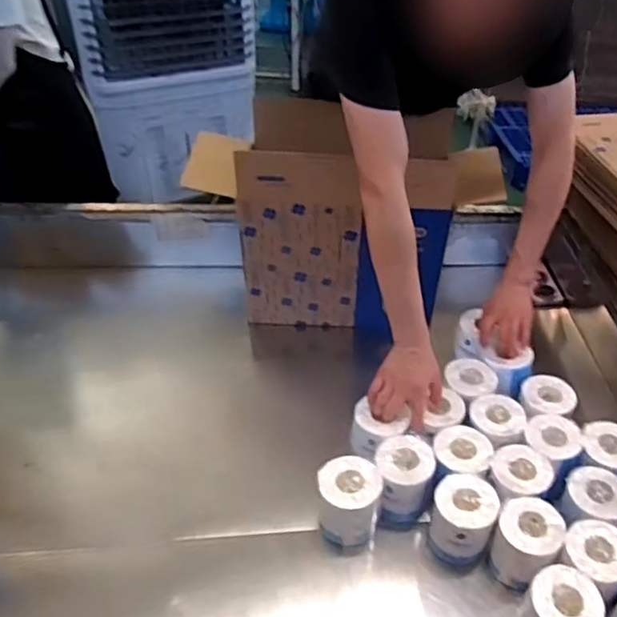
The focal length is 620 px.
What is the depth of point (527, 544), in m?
0.908
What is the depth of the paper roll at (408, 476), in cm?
103.7
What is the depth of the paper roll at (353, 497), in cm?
100.9
